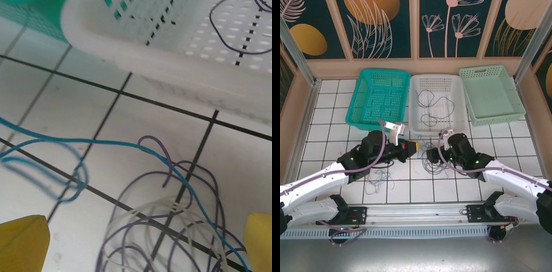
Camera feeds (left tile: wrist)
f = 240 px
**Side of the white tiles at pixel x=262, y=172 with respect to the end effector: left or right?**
Right, judging by the image.

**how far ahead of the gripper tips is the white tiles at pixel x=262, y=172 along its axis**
8.6 centimetres from the fingertips.

